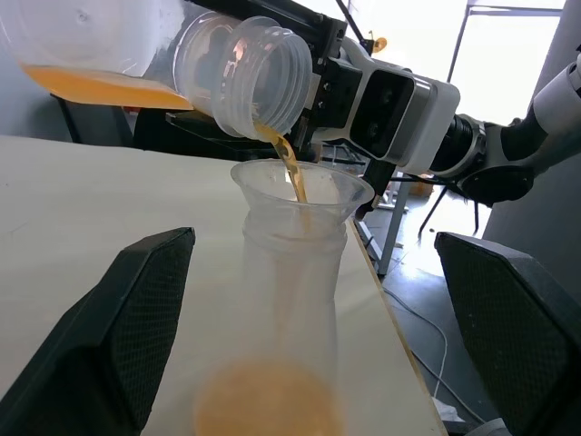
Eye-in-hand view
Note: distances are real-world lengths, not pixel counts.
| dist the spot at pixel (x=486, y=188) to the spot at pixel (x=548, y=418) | 27 cm. |
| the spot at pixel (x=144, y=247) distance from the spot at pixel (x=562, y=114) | 29 cm. |
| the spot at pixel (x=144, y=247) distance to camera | 8 cm. |
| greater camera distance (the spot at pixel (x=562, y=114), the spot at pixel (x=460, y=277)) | The spot at pixel (x=562, y=114). |
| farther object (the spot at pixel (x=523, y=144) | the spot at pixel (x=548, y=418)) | The spot at pixel (x=523, y=144). |
